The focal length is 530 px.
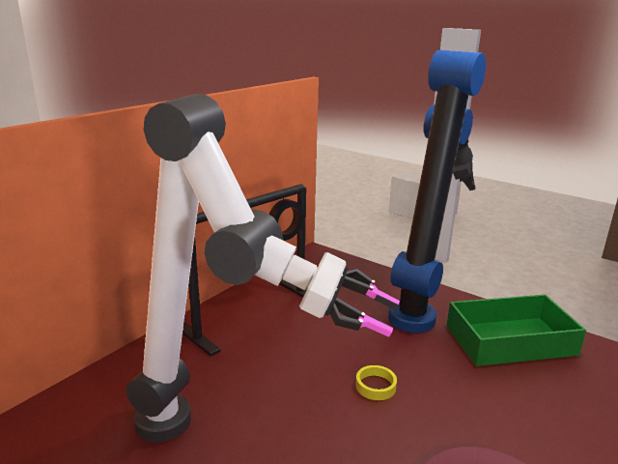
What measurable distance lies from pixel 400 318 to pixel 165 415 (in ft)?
2.124

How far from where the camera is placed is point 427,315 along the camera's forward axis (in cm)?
141.6

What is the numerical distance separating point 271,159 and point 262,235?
86.7 centimetres

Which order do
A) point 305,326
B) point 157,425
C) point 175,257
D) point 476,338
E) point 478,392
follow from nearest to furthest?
point 175,257 → point 157,425 → point 478,392 → point 476,338 → point 305,326

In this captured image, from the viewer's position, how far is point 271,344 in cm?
134.2

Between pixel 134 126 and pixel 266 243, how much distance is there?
0.586 meters

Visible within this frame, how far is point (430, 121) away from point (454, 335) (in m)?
0.586

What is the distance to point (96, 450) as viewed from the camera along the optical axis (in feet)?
3.341

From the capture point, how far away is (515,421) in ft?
3.648

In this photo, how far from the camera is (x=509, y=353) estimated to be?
1283 mm

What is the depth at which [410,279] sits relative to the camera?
1.358 metres

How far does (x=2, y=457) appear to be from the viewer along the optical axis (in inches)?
39.33

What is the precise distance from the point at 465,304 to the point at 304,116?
0.759 meters

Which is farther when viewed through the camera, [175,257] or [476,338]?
[476,338]

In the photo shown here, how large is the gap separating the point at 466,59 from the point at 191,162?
29.74 inches

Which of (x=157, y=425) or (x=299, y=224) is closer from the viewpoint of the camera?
(x=157, y=425)

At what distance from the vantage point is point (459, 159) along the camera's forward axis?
1519 mm

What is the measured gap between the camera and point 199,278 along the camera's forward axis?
1.484 metres

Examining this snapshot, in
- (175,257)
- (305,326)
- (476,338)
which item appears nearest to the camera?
(175,257)

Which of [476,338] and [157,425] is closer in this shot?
[157,425]

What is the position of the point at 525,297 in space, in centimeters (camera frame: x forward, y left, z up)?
(143.7, -58.7, -17.6)

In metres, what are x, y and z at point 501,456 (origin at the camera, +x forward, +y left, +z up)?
(1.004, -0.364, -0.425)

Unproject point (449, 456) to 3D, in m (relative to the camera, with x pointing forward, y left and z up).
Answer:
(1.003, -0.266, -0.424)
